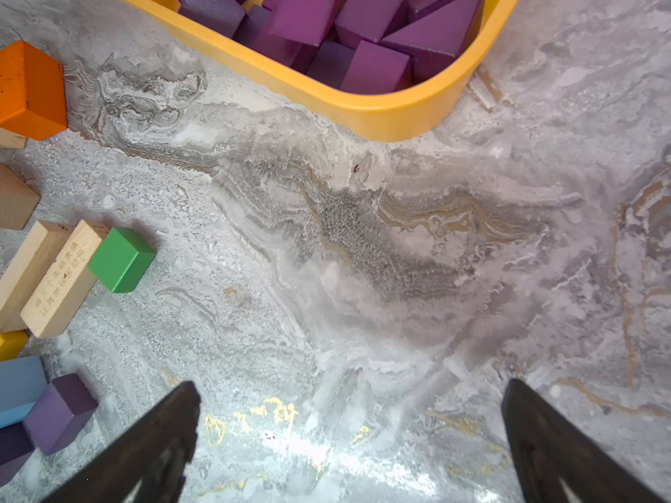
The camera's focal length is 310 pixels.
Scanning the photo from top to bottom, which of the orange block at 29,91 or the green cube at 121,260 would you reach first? the orange block
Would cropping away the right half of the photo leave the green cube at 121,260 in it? yes
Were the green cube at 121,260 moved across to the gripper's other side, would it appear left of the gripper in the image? no
